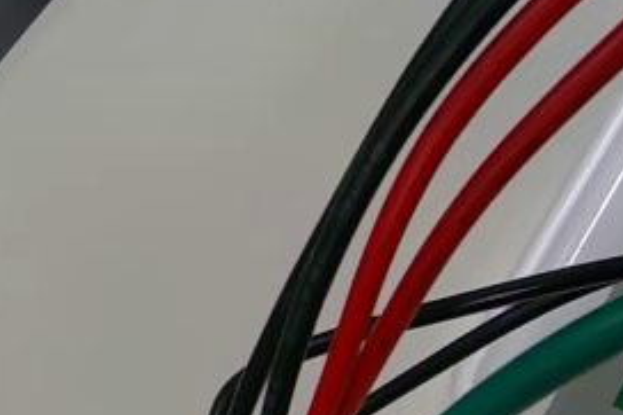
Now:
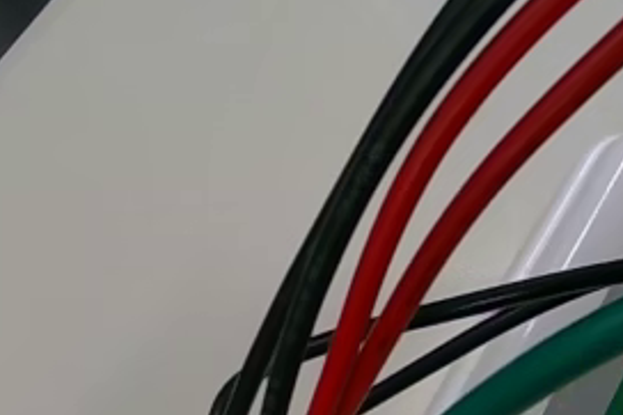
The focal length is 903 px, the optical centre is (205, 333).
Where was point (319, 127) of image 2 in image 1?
[357, 73]
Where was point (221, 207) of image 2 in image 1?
[259, 154]
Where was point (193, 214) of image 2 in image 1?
[231, 161]
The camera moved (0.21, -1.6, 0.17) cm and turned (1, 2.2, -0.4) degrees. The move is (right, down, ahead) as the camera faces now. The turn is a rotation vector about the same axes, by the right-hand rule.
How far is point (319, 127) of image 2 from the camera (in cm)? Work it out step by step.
Same point in image 1: (357, 73)
Lens distortion: small
Without the rotation = (357, 73) rotated by (-1, -2.2, 0.4) degrees = (323, 92)
Disparity in y = 92 − 127 = -35 px
Pixels from centre = 92 − 333 = -241 px
Depth = (focal length × move down − pixels from centre × move ahead) / disparity = (903 × (-1.6) − (-241) × 0.17) / (-35) = (-1444.8 − (-40.97)) / (-35) = -1403.83 / (-35) = 40.1 cm
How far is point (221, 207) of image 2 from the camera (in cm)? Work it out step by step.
Same point in image 1: (259, 154)
Lens distortion: small
Without the rotation = (259, 154) rotated by (-1, -2.2, 0.4) degrees = (225, 171)
Disparity in y = 171 − 207 = -36 px
Pixels from centre = 171 − 333 = -162 px
Depth = (focal length × move down − pixels from centre × move ahead) / disparity = (903 × (-1.6) − (-162) × 0.17) / (-36) = (-1444.8 − (-27.54)) / (-36) = -1417.26 / (-36) = 39.4 cm
